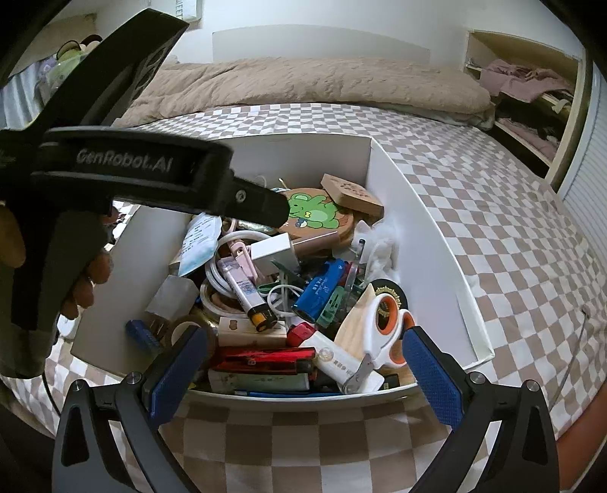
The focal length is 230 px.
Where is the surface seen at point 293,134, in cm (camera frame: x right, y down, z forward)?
(-1.7, -17.1, 28.4)

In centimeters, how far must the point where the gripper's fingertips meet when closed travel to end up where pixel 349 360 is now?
5.6

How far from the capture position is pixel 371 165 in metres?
0.300

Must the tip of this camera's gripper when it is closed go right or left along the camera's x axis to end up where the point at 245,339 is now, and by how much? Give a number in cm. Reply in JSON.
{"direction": "left", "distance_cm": 4.8}

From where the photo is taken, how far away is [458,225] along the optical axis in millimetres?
336

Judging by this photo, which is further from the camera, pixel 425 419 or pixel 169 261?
pixel 169 261

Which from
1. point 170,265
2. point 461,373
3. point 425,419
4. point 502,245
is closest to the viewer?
point 461,373

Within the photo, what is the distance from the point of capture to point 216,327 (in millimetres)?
181

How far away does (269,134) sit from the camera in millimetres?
283

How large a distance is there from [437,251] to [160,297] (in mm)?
238

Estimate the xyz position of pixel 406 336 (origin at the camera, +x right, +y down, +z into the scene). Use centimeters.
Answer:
(4.9, 3.6, 10.3)

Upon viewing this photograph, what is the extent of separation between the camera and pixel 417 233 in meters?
0.190

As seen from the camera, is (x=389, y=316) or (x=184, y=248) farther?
(x=184, y=248)

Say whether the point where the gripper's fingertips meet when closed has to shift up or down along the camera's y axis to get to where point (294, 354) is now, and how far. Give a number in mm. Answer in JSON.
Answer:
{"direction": "down", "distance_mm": 29}

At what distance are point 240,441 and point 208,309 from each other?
0.119 meters

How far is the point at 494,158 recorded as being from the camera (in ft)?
1.852

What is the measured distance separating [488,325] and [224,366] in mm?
290

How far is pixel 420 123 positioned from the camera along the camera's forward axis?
0.699 meters

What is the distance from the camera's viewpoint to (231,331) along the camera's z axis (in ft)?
0.556

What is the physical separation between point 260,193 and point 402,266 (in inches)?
6.79

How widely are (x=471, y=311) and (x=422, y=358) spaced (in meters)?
0.060

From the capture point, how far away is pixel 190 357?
89mm

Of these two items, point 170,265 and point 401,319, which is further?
point 170,265

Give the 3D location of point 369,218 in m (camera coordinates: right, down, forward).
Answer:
(0.077, -0.052, 0.273)

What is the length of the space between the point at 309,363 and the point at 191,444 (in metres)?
0.134

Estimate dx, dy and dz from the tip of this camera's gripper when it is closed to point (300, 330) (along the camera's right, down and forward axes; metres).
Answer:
(-0.005, 0.016, 0.046)

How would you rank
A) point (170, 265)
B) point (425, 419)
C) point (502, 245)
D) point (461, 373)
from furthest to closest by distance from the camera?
1. point (502, 245)
2. point (170, 265)
3. point (425, 419)
4. point (461, 373)
